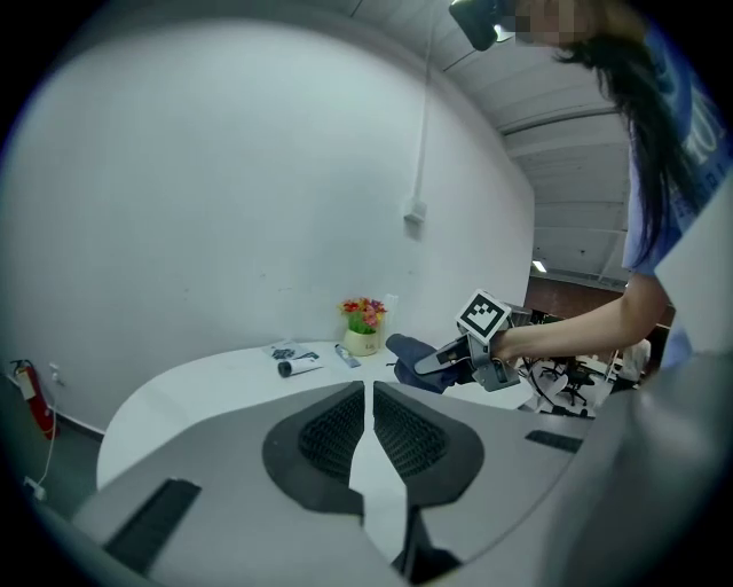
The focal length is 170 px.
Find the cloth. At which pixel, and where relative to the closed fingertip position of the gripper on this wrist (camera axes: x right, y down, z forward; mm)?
(410, 350), offset (76, 59, 234)

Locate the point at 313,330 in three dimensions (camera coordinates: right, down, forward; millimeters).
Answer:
(-202, 124, 596)

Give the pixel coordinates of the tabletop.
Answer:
[196,384]

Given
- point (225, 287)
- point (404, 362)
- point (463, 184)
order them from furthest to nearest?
point (463, 184) > point (225, 287) > point (404, 362)

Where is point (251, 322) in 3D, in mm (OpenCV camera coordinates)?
(-382, 86, 493)

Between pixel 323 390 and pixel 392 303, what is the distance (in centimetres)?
55.7

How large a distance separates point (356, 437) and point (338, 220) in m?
0.60

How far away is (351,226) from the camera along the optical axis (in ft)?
1.93

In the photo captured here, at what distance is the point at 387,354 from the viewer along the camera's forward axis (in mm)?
620

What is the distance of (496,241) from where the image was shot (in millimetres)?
1083

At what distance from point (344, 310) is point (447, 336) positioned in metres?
0.70

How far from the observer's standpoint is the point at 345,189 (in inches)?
21.74

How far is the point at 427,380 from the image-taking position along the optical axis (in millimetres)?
302

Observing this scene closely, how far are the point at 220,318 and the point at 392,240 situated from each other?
2.212 ft

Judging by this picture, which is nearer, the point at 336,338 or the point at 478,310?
the point at 478,310

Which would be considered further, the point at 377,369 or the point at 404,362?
the point at 377,369

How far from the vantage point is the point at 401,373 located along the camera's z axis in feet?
1.15

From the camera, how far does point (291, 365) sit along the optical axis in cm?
38.8

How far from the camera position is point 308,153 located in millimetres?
466
